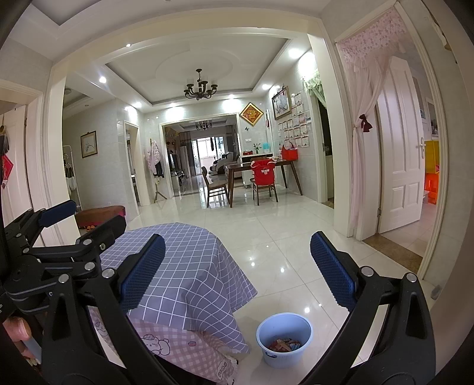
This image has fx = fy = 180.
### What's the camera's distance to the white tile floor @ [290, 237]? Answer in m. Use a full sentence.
The camera is separated from the white tile floor @ [290, 237] by 2.075 m.

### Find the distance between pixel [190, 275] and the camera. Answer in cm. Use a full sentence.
Relative to the camera, pixel [190, 275] sits at a depth of 46.3 cm.

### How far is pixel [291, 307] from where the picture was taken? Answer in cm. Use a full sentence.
The z-distance from the camera to pixel [291, 307] is 101.6 cm.

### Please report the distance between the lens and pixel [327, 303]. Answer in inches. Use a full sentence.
In this image, the depth of pixel [327, 303] is roughly 38.1 in.

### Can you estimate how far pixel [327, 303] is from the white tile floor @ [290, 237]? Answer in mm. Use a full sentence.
The Euclidean distance from the white tile floor @ [290, 237] to pixel [327, 303] measures 1126 mm.

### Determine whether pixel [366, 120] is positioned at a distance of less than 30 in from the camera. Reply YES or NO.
NO

